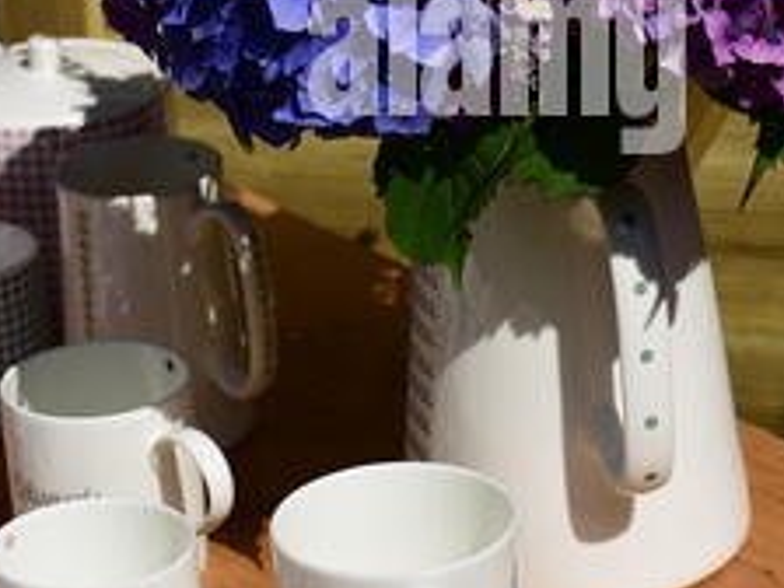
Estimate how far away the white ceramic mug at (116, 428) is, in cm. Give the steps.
Edge pixels: (4, 459), (228, 460)
Actual span ~ 11.4 cm
Span in pixels = sqrt((228 - 4)**2 + (460 - 459)**2) = 224 px
Focal length ~ 2650 px
Depth = focal length * actual span / span in pixels = 2650 * 11.4 / 224 = 134.9 cm
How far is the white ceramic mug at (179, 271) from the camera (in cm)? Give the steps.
Edge pixels: (202, 143), (221, 445)
Actual span ~ 17.2 cm
Span in pixels = sqrt((221 - 202)**2 + (445 - 143)**2) = 303 px
Depth = focal length * actual span / span in pixels = 2650 * 17.2 / 303 = 150.4 cm
